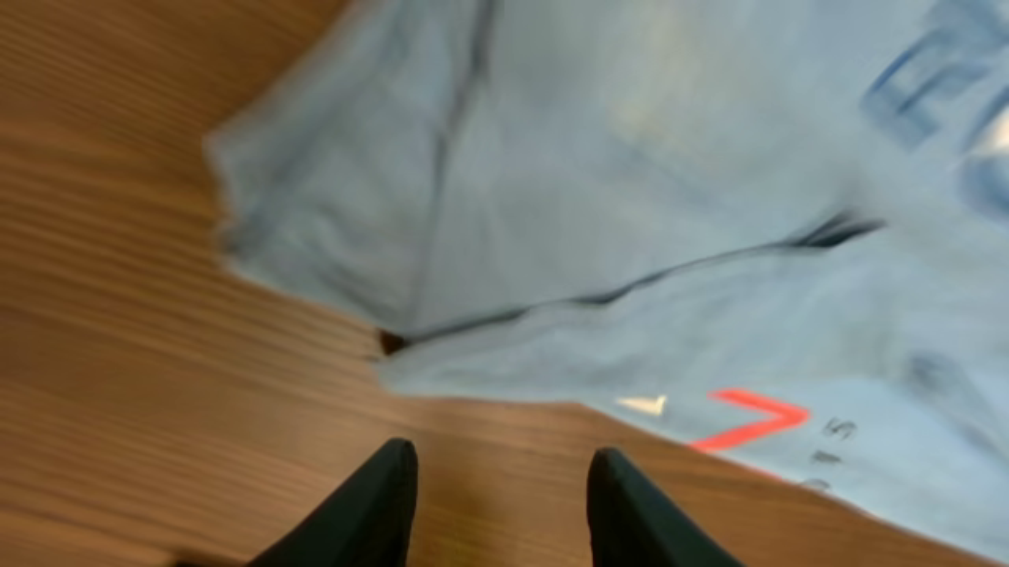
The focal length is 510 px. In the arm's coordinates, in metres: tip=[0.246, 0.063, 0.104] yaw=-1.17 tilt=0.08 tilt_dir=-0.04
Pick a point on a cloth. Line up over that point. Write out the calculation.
Cloth: pixel (653, 199)
Spot straight below the gripper: (495, 267)
Offset right in the picture ≈ 0.054 m
Offset up in the picture ≈ 0.028 m
Picture right, in the arm's axes = (cos(yaw), sin(yaw)) = (cos(-1.17), sin(-1.17)) = (0.390, -0.921)
Picture up, in the arm's axes = (-sin(yaw), cos(yaw)) = (0.921, 0.390)
Move = offset right · picture right + offset up · picture up = 0.054 · (0.390, -0.921) + 0.028 · (0.921, 0.390) = (0.047, -0.039) m
Target = tip + move = (0.246, 0.063) + (0.047, -0.039) = (0.293, 0.024) m
Length of the move = √(0.047² + (-0.039)²) = 0.061 m
Lined up before the move (within 0.02 m)? 0.061 ≥ 0.02, so no
